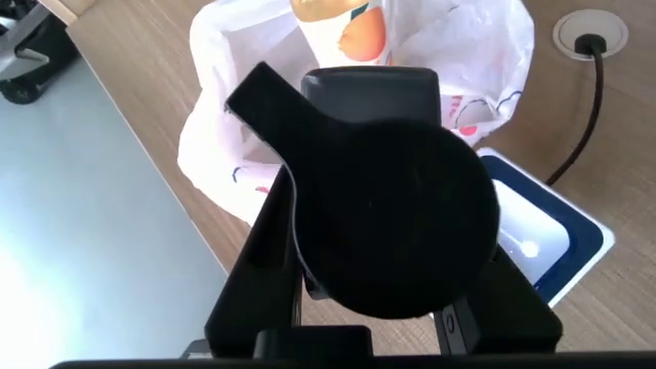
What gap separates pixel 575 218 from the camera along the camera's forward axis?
19.6 cm

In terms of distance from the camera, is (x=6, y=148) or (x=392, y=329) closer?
(x=392, y=329)

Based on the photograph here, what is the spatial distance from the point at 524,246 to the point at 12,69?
2.068m

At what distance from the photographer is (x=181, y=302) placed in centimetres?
107.7

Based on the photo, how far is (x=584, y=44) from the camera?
0.310m

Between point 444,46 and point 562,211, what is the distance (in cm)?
18.2

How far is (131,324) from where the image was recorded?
1.087 m

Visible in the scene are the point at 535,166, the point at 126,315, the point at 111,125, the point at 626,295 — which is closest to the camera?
the point at 626,295

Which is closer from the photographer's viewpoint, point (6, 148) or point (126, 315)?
point (126, 315)

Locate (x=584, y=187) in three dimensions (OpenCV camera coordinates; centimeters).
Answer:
(20.3, 0.4, 26.4)

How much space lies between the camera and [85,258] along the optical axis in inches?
48.18

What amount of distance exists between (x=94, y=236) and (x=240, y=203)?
4.197ft

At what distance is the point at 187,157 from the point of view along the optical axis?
279 mm

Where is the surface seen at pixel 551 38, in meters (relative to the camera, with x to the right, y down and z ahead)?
(0.218, -0.140, 0.325)

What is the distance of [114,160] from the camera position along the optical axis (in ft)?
4.536

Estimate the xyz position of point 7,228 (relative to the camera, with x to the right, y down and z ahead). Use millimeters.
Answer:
(-1328, 192, 1368)

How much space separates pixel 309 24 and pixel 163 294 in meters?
1.127

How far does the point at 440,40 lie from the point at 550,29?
12.1 centimetres

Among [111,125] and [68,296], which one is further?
[111,125]

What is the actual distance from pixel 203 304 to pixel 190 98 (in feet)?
2.796

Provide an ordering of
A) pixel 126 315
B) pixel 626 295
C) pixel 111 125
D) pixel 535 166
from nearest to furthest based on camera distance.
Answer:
pixel 626 295 → pixel 535 166 → pixel 126 315 → pixel 111 125

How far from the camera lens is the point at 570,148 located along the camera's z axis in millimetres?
274

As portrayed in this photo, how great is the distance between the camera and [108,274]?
1177 millimetres
